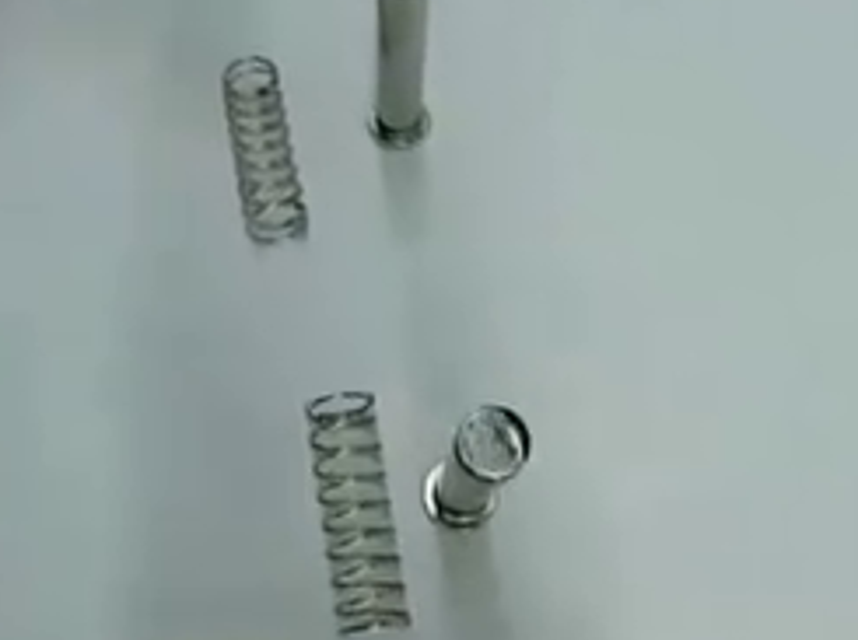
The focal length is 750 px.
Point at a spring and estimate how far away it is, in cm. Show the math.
Pixel: (341, 421)
Endpoints: (337, 393), (374, 628)
Size in pixels = √((374 - 337)² + (628 - 393)²) = 238 px
Actual size ≈ 5.5 cm
Distance = focal length × actual size / size in pixels = 750 × 5.5 / 238 = 17.3 cm
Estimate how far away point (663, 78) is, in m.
0.22
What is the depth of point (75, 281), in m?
0.18
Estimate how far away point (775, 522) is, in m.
0.17
